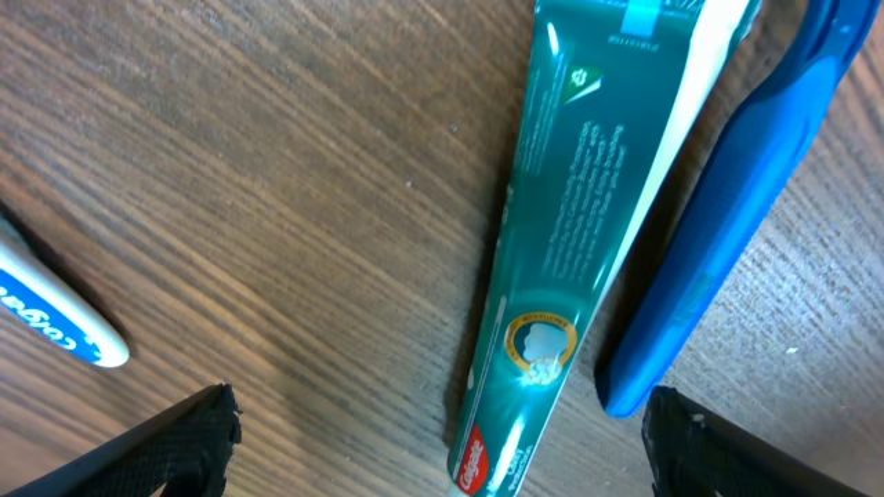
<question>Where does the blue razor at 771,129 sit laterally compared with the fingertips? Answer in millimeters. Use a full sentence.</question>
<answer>The horizontal offset in the image from the tool tip to the blue razor at 771,129 is 52mm right.</answer>
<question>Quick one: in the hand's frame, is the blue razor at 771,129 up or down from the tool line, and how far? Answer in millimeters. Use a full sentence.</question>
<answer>In the eye-in-hand camera, the up/down gap between the gripper's aim and the blue razor at 771,129 is 59mm up.</answer>
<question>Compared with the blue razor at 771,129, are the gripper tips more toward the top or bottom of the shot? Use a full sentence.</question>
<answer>The gripper tips are closer to the bottom edge than the blue razor at 771,129.</answer>
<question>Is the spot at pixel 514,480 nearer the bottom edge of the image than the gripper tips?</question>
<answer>Yes.</answer>
